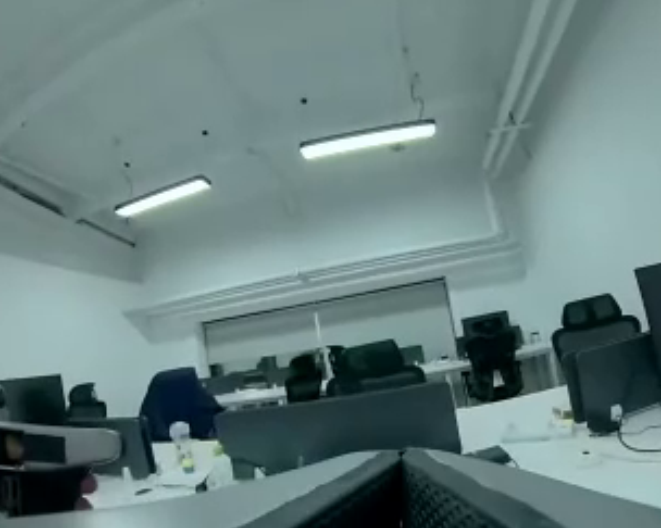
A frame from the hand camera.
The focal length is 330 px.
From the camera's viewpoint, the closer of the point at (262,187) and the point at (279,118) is the point at (279,118).
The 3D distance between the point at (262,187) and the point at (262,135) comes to 0.98 m.
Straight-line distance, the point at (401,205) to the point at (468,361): 2.07 m.
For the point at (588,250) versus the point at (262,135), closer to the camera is the point at (588,250).
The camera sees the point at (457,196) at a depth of 3.86 m.
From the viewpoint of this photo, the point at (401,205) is 4.02 m away.
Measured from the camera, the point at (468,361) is 3.14 m away.
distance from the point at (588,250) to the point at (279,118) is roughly 3.08 m
